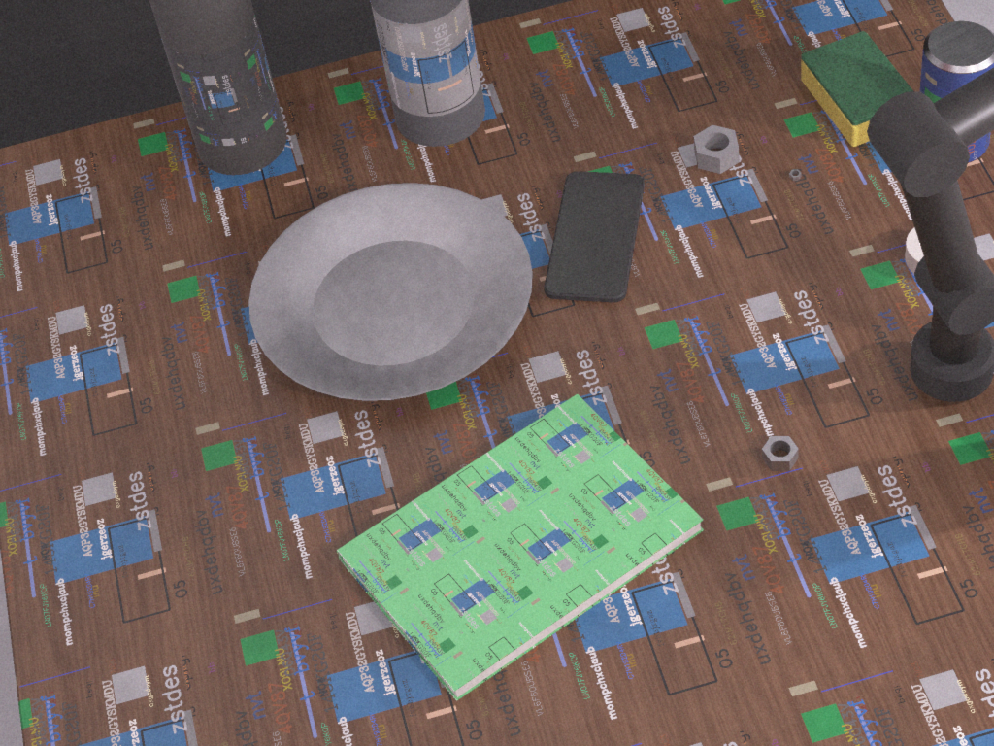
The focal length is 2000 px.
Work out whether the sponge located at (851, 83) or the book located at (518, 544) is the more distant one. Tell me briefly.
The sponge is deeper.

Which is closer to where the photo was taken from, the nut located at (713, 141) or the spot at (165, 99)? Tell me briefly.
Going with the nut located at (713, 141).

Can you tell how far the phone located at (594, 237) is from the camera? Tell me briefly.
Close to 1.80 m.

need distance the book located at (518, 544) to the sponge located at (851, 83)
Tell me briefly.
About 0.57 m, straight-line.

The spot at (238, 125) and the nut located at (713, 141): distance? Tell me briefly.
It comes to 0.44 m.

